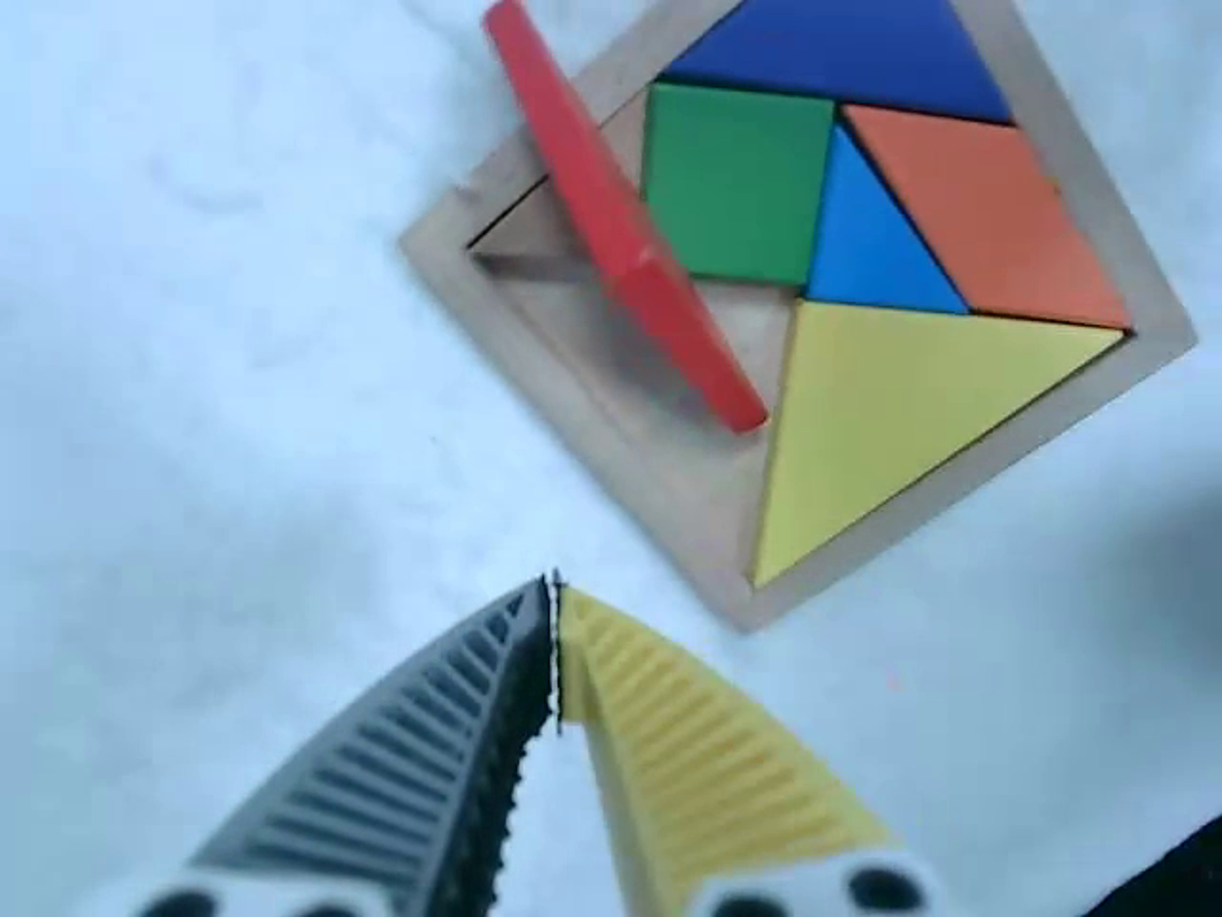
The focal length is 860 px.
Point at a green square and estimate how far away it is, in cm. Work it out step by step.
Location: (736, 180)
Opposite edges: (643, 176), (822, 194)
Size in pixels = √((822 − 643)² + (194 − 176)²) = 180 px
Real size ≈ 3.6 cm
Distance from the camera = focal length × real size / size in pixels = 860 × 3.6 / 180 = 17.2 cm
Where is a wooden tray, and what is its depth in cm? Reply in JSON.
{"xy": [571, 402], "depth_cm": 19.8}
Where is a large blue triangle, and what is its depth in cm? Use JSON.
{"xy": [841, 46], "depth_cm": 16.3}
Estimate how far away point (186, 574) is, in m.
0.222
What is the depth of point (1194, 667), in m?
0.216
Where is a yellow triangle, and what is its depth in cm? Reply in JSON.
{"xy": [898, 413], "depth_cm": 19.4}
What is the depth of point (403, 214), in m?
0.187
